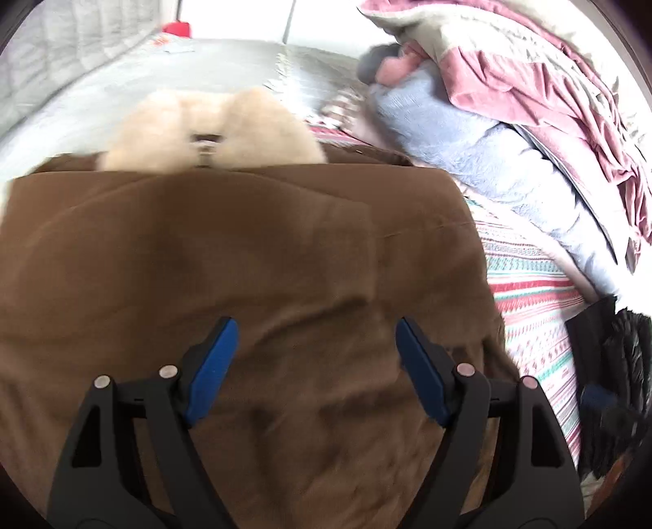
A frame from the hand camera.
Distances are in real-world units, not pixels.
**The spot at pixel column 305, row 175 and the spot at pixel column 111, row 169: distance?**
roughly 22.6 cm

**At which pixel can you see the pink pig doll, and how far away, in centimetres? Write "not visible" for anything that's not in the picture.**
not visible

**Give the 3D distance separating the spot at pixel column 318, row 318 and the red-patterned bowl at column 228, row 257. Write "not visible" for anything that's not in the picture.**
not visible

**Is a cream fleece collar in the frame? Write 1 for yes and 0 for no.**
1

